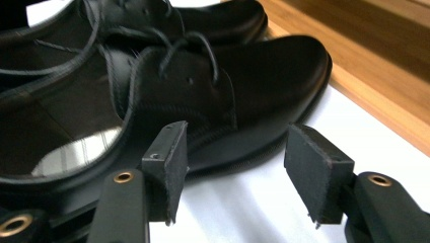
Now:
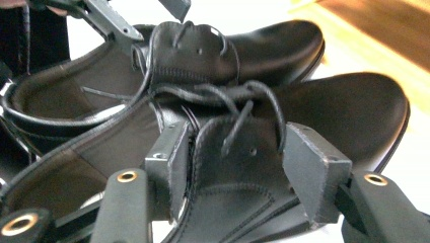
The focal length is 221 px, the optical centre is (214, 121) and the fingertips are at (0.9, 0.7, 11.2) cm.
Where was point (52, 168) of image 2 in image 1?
[9, 108]
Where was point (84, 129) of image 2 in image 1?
[39, 76]
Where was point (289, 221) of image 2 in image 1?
[229, 152]
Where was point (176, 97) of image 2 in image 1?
[120, 36]
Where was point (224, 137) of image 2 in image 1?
[160, 61]
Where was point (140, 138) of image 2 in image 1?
[96, 90]
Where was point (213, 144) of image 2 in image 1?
[151, 67]
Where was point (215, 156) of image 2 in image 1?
[153, 77]
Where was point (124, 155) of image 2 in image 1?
[81, 105]
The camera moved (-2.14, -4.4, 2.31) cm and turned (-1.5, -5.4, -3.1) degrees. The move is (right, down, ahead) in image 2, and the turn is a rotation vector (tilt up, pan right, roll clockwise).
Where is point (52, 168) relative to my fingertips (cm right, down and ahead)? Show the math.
Match in image 1: (9, 108)
Lens distortion: small
Corrected for the turn = (9, 108) rotated by (1.5, 5.4, 3.1) degrees = (45, 94)
Disparity in y = 94 - 168 = -74 px
Pixels from centre = 94 - 121 = -27 px
Depth = (focal length × move down - pixels from centre × move ahead) / disparity = (221 × (-4.4) - (-27) × 2.31) / (-74) = (-972.4 - (-62.37)) / (-74) = -910.03 / (-74) = 12.3 cm
Right of the camera = (x - centre x) × depth / focal length = (52 - 214) × 12.3 / 221 = -9.0 cm
Down from the camera = (y - centre y) × depth / focal length = (168 - 121) × 12.3 / 221 = 2.6 cm
From the fingertips = (right, down, depth) - fingertips = (-9.0, 2.6, 12.3) - (0.9, 0.7, 11.2) = (-9.9, 1.9, 1.1) cm
Is that point where the fingertips would close? no
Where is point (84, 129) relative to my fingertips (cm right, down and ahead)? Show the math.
Match in image 1: (39, 76)
Lens distortion: small
Corrected for the turn = (39, 76) rotated by (1.5, 5.4, 3.1) degrees = (72, 65)
Disparity in y = 65 - 129 = -64 px
Pixels from centre = 65 - 121 = -56 px
Depth = (focal length × move down - pixels from centre × move ahead) / disparity = (221 × (-4.4) - (-56) × 2.31) / (-64) = (-972.4 - (-129.36)) / (-64) = -843.04 / (-64) = 13.2 cm
Right of the camera = (x - centre x) × depth / focal length = (84 - 214) × 13.2 / 221 = -7.8 cm
Down from the camera = (y - centre y) × depth / focal length = (129 - 121) × 13.2 / 221 = 0.5 cm
From the fingertips = (right, down, depth) - fingertips = (-7.8, 0.5, 13.2) - (0.9, 0.7, 11.2) = (-8.7, -0.2, 2.0) cm
Is that point where the fingertips would close? no
